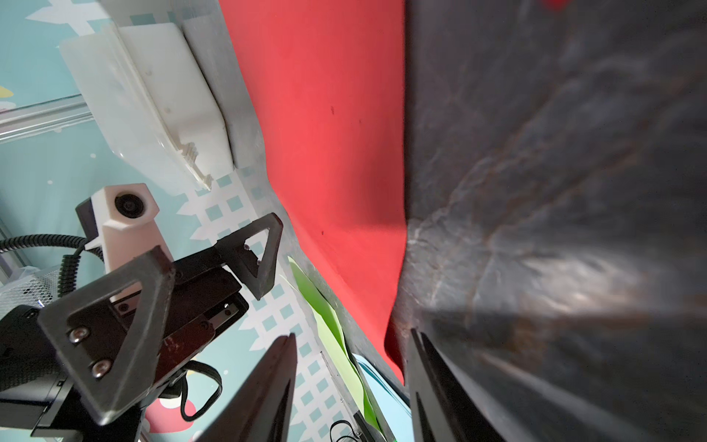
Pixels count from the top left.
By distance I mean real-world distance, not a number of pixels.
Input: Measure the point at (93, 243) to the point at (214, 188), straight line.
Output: About 0.425 m apart.
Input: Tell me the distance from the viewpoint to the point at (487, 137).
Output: Close to 0.046 m.
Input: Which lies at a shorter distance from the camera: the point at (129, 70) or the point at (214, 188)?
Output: It's the point at (129, 70).
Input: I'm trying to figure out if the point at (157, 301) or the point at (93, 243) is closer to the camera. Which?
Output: The point at (157, 301) is nearer the lens.
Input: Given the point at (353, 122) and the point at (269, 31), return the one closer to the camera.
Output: That would be the point at (353, 122).
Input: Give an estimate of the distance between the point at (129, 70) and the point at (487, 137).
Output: Approximately 0.404 m.
